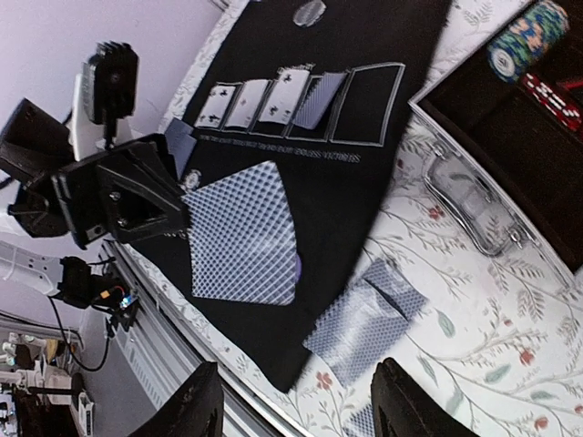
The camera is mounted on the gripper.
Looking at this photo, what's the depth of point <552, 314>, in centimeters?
16.6 cm
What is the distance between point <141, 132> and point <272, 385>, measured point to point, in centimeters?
68.1 cm
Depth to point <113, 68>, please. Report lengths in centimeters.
15.9 cm
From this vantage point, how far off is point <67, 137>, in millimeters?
221 mm
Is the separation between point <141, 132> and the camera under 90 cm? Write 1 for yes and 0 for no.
1
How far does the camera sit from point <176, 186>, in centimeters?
18.3 cm
